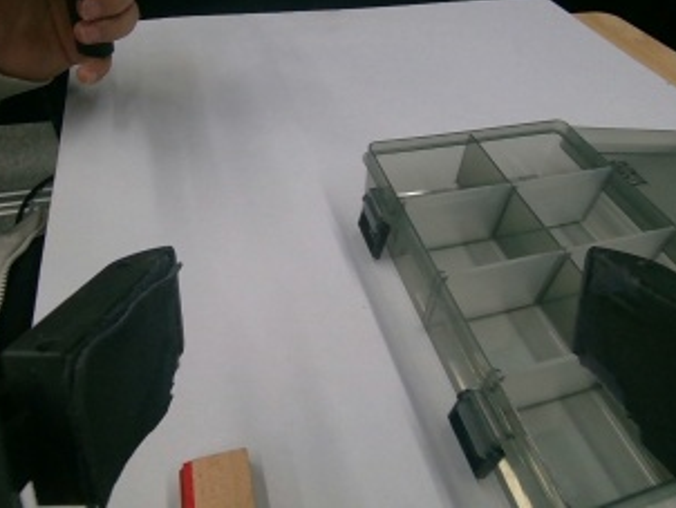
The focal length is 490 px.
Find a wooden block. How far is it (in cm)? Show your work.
Location: (213, 475)
Edge pixels: (180, 477), (249, 477)
Size in pixels = 249 - 180 = 69 px
Actual size ≈ 2.5 cm
Depth = focal length * actual size / size in pixels = 490 * 2.5 / 69 = 17.8 cm
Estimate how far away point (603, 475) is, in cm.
19.5
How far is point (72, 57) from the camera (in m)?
0.327
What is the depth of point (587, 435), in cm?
20.5
